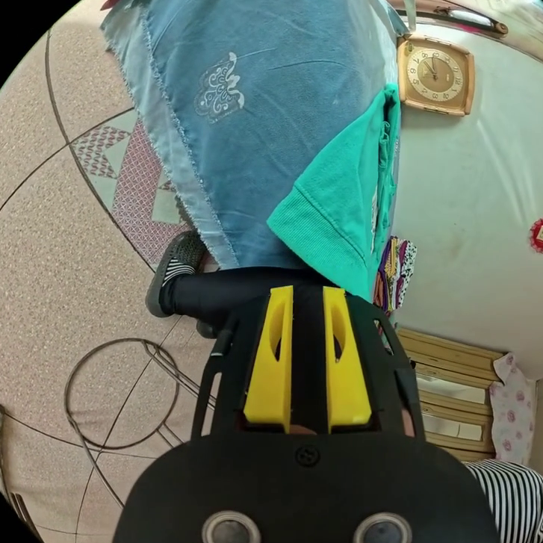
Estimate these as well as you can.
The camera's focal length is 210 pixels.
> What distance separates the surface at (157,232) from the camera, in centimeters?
The depth is 67.0cm.
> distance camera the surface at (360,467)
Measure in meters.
I'd say 0.035m.
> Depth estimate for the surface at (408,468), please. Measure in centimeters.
3.1cm.
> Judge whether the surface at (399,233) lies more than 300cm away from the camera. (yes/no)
no
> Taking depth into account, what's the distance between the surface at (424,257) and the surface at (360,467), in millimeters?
Close to 1844mm.
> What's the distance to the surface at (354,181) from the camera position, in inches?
Approximately 10.6in.
